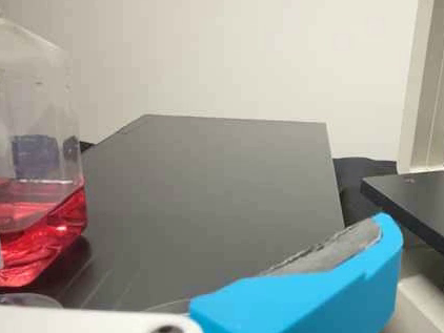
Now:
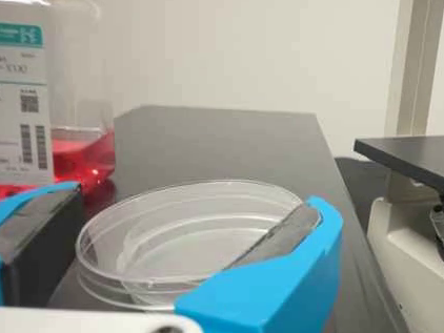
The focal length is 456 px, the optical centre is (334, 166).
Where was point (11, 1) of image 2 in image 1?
out of view
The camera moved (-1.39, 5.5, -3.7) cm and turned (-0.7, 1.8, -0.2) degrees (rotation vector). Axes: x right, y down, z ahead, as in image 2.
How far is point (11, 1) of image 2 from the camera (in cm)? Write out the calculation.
In image 1: out of view, so can't triangulate
Depth by eye ≈ 23.9 cm
